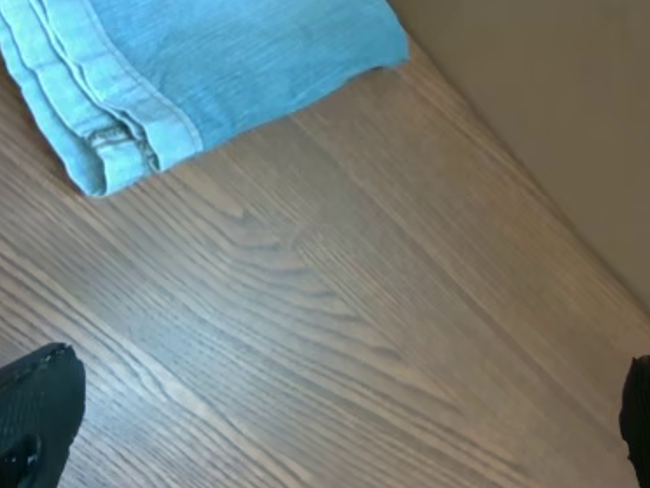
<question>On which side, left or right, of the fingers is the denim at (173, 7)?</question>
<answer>Left.</answer>
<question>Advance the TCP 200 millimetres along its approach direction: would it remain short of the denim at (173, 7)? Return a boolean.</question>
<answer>True</answer>
